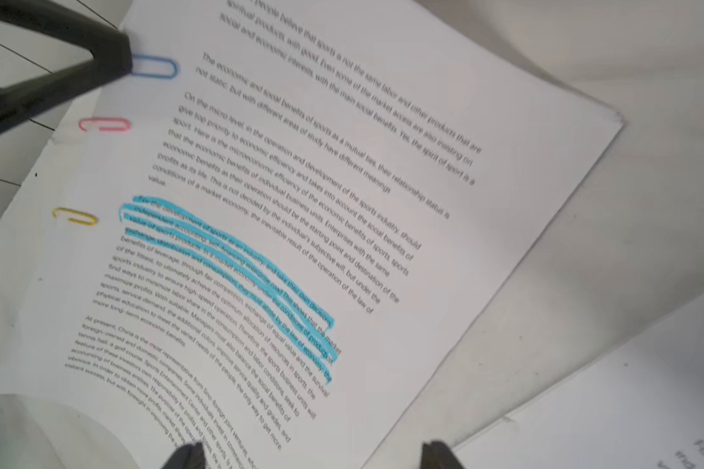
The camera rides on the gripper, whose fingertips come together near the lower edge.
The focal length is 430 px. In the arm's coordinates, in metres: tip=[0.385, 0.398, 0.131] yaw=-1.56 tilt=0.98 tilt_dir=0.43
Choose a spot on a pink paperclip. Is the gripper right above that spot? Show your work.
Pink paperclip: at (121, 125)
Where the gripper would land: (447, 444)
Offset right in the image: about -0.116 m
Offset up in the image: about 0.132 m
Image right, in the arm's axes = (cos(yaw), sin(yaw)) = (cos(-1.56), sin(-1.56)) = (0.011, -1.000)
Image up, in the arm's axes = (-sin(yaw), cos(yaw)) = (1.000, 0.011)
Move = offset right * image right + offset up * image up = -0.116 * (0.011, -1.000) + 0.132 * (1.000, 0.011) = (0.131, 0.117) m
Target = tip + move = (0.385, 0.398) + (0.131, 0.117) = (0.516, 0.515) m
Length of the move = sqrt(0.131^2 + 0.117^2) = 0.176 m
Lined up (within 0.02 m)? 0.176 >= 0.02, so no
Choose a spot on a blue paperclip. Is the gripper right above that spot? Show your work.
Blue paperclip: at (155, 58)
Where the gripper would land: (447, 444)
Offset right in the image: about -0.085 m
Offset up in the image: about 0.150 m
Image right, in the arm's axes = (cos(yaw), sin(yaw)) = (cos(-1.56), sin(-1.56)) = (0.011, -1.000)
Image up, in the arm's axes = (-sin(yaw), cos(yaw)) = (1.000, 0.011)
Move = offset right * image right + offset up * image up = -0.085 * (0.011, -1.000) + 0.150 * (1.000, 0.011) = (0.149, 0.087) m
Target = tip + move = (0.385, 0.398) + (0.149, 0.087) = (0.534, 0.485) m
Length of the move = sqrt(0.149^2 + 0.087^2) = 0.173 m
Lined up (within 0.02 m)? 0.173 >= 0.02, so no
